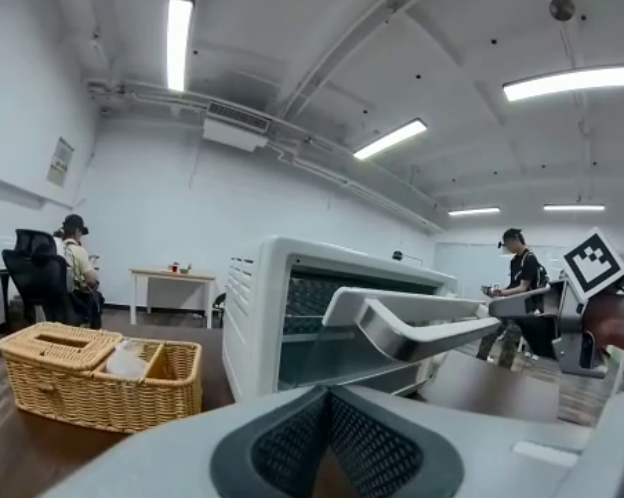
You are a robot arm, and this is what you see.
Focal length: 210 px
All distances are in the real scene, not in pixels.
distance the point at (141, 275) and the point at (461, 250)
6.68 m

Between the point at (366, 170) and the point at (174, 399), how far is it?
4.80 m

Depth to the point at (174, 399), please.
0.19 m

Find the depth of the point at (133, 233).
2.67 m

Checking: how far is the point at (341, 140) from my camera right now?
3.92 m

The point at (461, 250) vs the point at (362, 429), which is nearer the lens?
the point at (362, 429)

